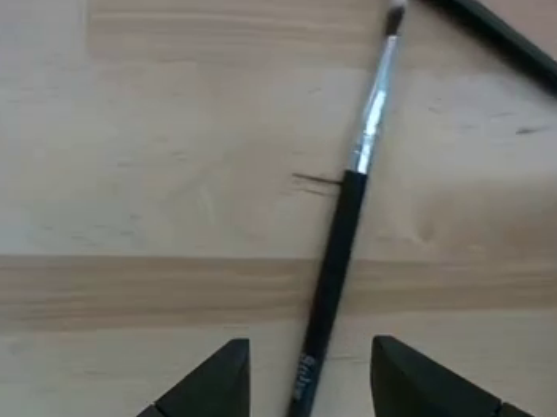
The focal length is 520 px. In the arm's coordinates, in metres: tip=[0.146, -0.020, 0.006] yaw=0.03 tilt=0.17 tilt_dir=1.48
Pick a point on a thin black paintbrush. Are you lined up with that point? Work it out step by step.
Thin black paintbrush: pixel (334, 265)
Spot straight below the gripper: (312, 336)
Gap right in the picture: about 0.006 m
Gap up in the picture: about 0.018 m
Picture right, in the arm's axes = (cos(yaw), sin(yaw)) = (cos(0.03), sin(0.03)) = (1.000, 0.030)
Picture up, in the arm's axes = (-sin(yaw), cos(yaw)) = (-0.030, 1.000)
Move = gap right * picture right + gap up * picture up = 0.006 * (1.000, 0.030) + 0.018 * (-0.030, 1.000) = (0.005, 0.018) m
Goal = tip + move = (0.146, -0.020) + (0.005, 0.018) = (0.151, -0.002) m
Length of the move = sqrt(0.005^2 + 0.018^2) = 0.019 m
Lined up (within 0.02 m)? 0.019 < 0.02, so yes
